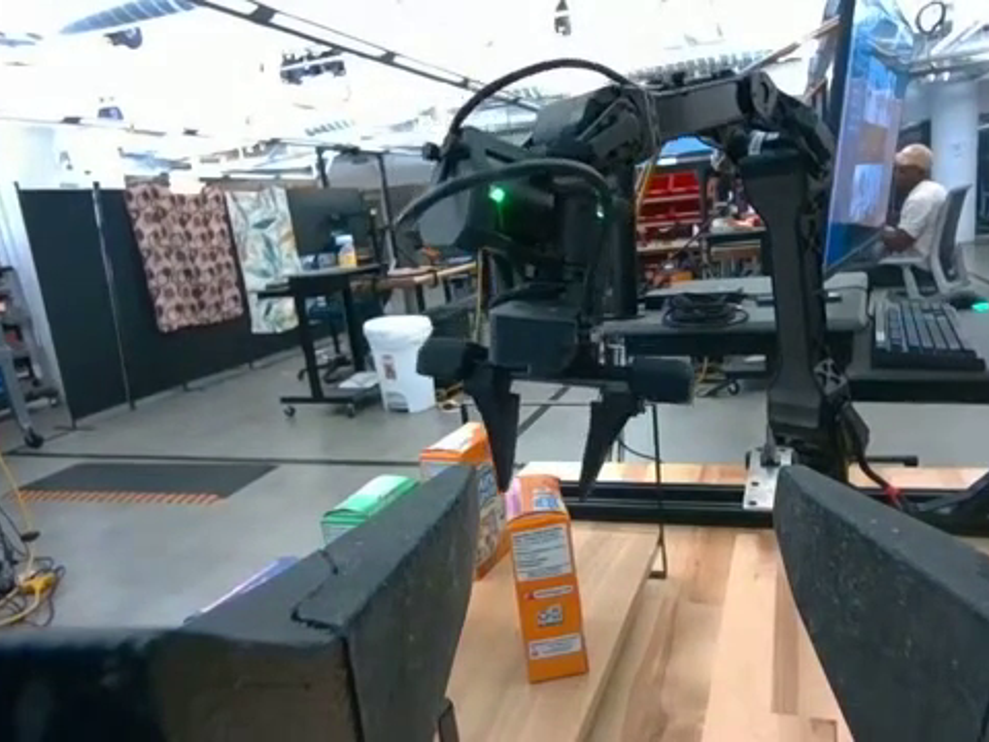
Width-wise, the orange box at [536, 512] comes in at 1.6 inches.
The longest side of the orange box at [536, 512] is approximately 5.5 inches.
The range from the camera to the orange box at [536, 512] is 17.2 inches.
